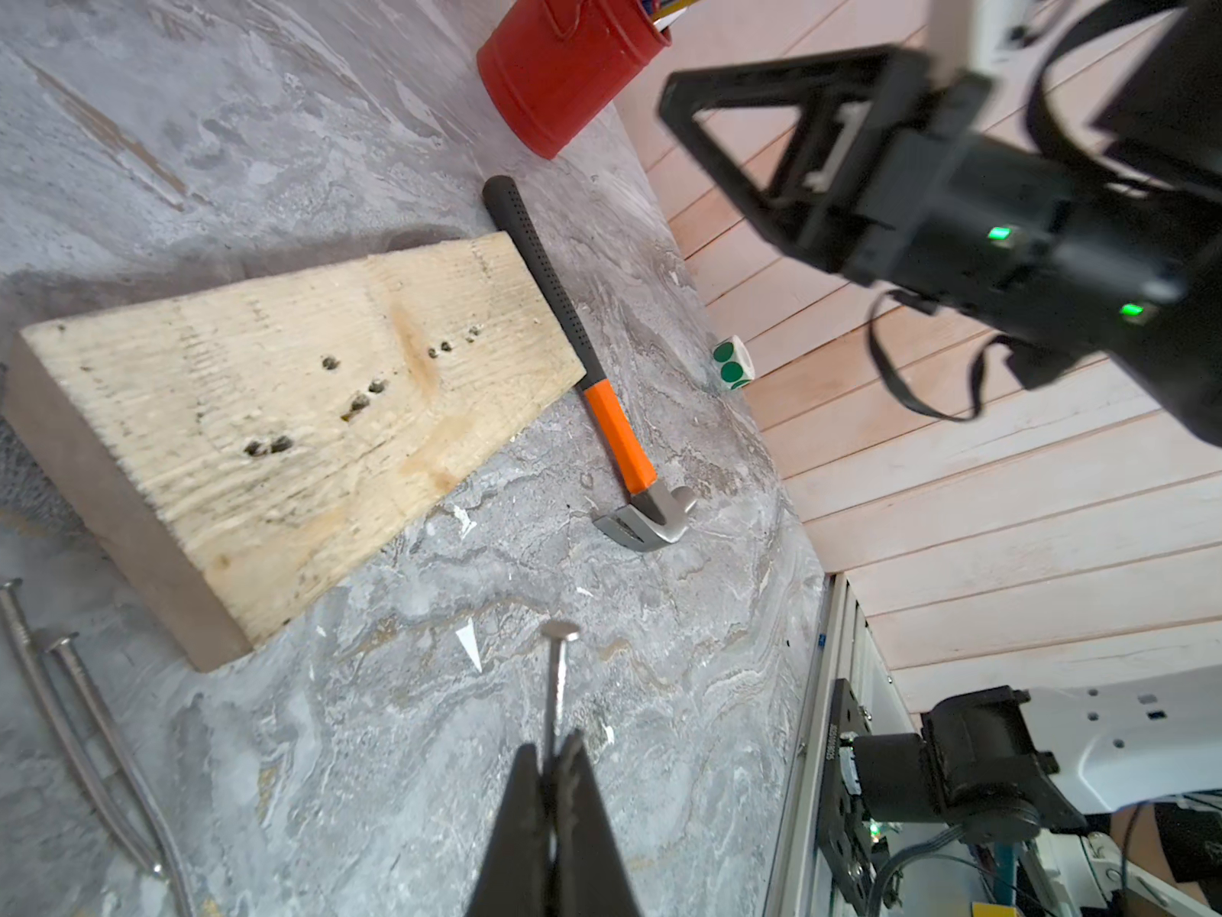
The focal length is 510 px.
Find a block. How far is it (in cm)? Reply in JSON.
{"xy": [210, 380], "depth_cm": 12.7}
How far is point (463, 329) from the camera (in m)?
0.207
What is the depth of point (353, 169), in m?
0.249
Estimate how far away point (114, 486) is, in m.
0.113
